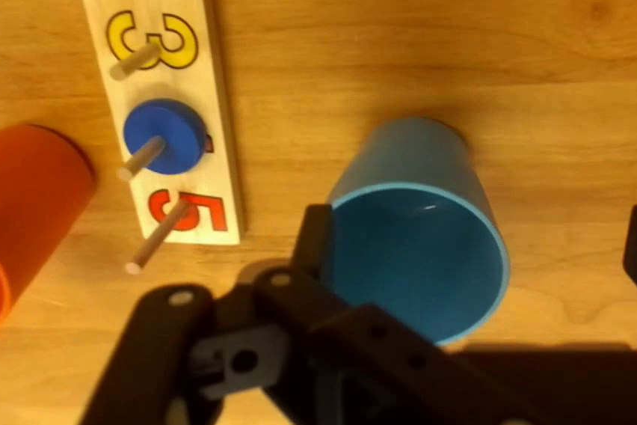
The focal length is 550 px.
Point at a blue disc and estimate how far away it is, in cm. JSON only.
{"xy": [163, 118], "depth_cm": 25.4}
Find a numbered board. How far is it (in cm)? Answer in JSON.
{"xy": [146, 1], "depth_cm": 24.0}
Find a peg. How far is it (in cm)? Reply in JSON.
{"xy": [179, 210], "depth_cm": 28.1}
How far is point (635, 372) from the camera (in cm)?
9.0
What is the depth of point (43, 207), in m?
0.256
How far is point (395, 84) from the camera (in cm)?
26.0
